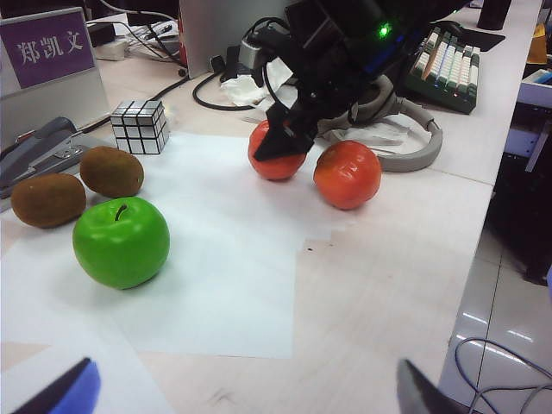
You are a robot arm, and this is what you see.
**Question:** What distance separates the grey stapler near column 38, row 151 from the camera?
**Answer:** Roughly 49.3 centimeters.

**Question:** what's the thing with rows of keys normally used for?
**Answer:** typing on a computer

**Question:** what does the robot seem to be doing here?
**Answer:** a black robot gripper seems to be picking up or placing a round red fruit on the table.

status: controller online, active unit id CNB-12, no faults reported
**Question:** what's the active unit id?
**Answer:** CNB-12

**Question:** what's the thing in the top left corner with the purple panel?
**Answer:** it's a name sign with white chinese characters on it.

